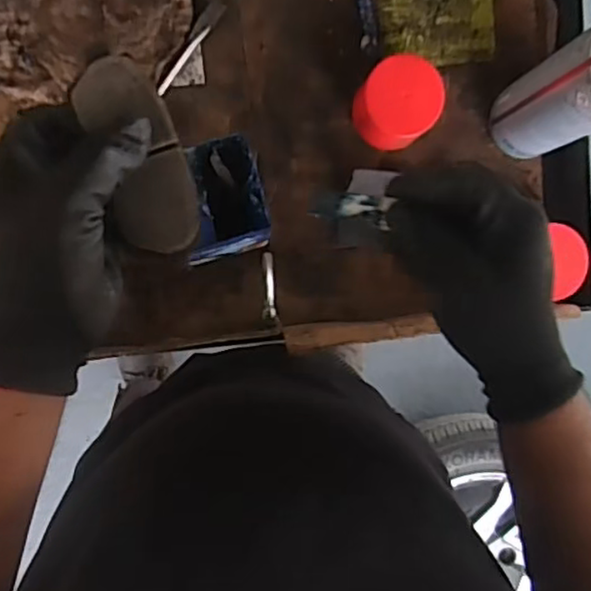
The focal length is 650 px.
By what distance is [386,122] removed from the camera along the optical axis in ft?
1.804

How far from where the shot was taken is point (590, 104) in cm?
46.8

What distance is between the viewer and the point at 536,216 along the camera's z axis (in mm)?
368

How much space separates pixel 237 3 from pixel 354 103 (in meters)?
0.129

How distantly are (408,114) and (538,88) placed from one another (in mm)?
97

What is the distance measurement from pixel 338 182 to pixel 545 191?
0.611 feet

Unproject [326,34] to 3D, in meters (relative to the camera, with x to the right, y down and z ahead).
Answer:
(0.025, -0.221, 0.594)

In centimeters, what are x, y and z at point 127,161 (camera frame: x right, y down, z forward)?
(-8.4, -6.5, 33.1)

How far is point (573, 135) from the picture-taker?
1.762 ft

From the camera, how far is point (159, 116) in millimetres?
351

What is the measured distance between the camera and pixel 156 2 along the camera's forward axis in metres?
0.571

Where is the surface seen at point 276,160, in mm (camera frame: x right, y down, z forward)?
(-18, -114, 586)

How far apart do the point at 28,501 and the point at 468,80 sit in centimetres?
49.9

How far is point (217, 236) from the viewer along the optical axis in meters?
0.493

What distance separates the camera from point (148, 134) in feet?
1.106

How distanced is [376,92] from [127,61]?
0.821 feet

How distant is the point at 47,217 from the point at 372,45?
1.242 ft

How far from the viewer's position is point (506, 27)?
0.617 m
